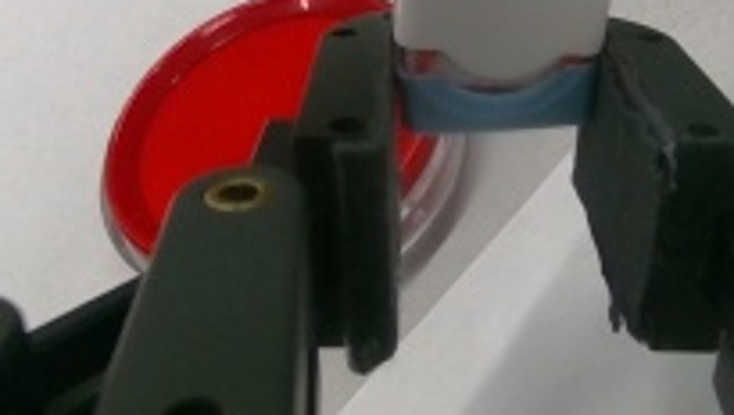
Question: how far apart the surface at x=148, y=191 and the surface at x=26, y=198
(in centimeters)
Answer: 4.6 cm

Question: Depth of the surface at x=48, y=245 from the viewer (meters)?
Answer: 0.184 m

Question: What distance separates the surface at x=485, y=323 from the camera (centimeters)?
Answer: 13.9 cm

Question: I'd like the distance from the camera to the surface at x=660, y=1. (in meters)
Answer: 0.166 m

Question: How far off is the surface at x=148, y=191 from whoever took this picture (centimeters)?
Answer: 16.5 cm

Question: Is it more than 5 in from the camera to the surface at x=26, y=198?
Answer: yes

